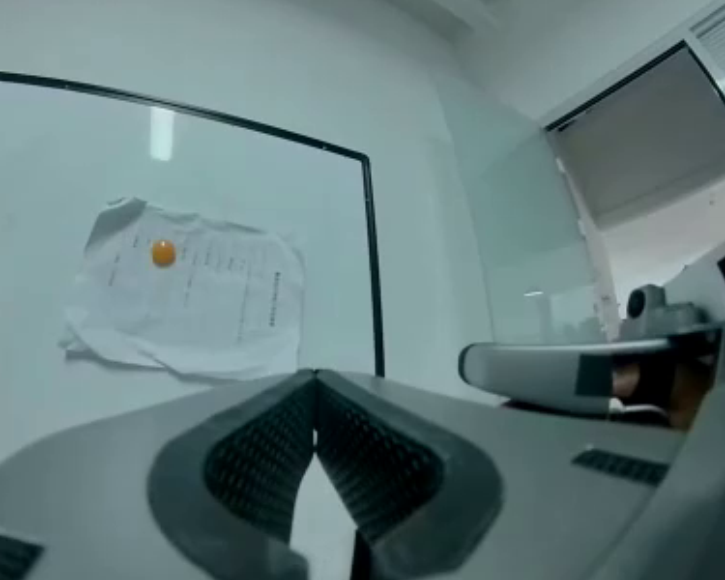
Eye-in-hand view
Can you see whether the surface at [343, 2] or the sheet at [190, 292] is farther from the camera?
The surface at [343, 2] lies farther out.

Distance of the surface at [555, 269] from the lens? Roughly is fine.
104 centimetres from the camera.

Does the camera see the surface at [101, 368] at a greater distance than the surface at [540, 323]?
no

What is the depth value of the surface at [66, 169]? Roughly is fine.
24 centimetres from the camera.

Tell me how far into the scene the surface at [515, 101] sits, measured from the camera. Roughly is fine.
Estimated at 142 centimetres.

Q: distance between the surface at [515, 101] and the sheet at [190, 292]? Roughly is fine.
It comes to 190 centimetres.

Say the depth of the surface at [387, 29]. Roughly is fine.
Around 127 centimetres.

